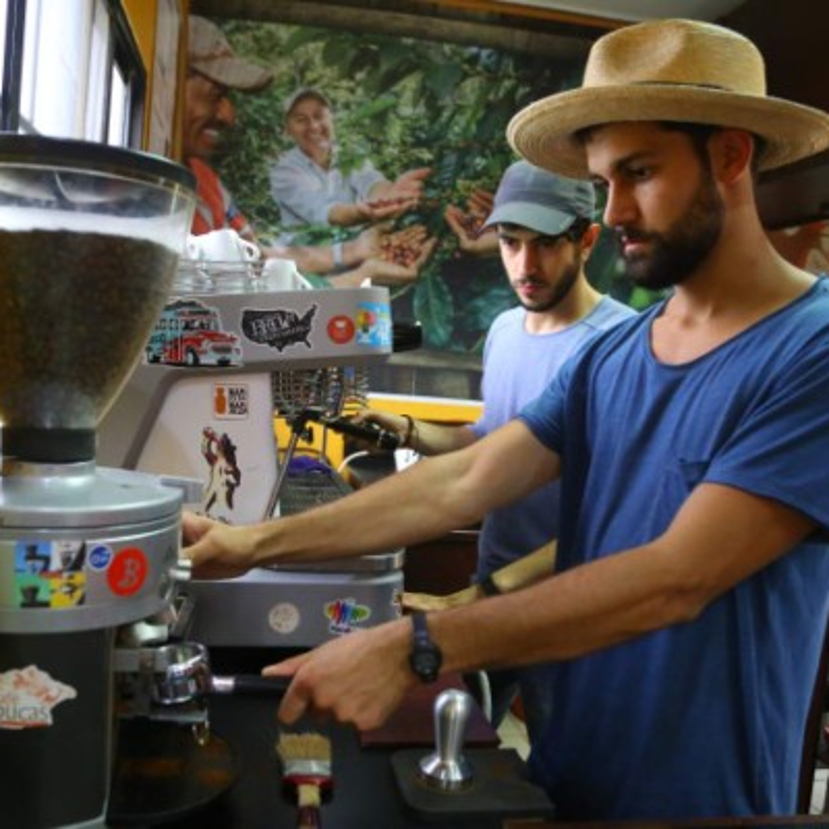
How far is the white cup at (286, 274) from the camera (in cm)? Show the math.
Opposite edges: (261, 283), (311, 283)
Actual size ≈ 7.7 cm
Size in the image = 311 − 261 = 50 px
Focal length ≈ 880 px
Distance = focal length × actual size ÷ size in the image = 880 × 7.7 ÷ 50 = 135.5 cm
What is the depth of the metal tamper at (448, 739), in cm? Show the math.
Opposite edges: (447, 688), (444, 790)
Actual size ≈ 9.4 cm
Size in the image = √((447 − 444)² + (790 − 688)²) = 102 px
Distance = focal length × actual size ÷ size in the image = 880 × 9.4 ÷ 102 = 81.1 cm
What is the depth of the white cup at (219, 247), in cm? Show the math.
Opposite edges: (186, 247), (259, 247)
Actual size ≈ 11.3 cm
Size in the image = 259 − 186 = 73 px
Distance = focal length × actual size ÷ size in the image = 880 × 11.3 ÷ 73 = 136.2 cm
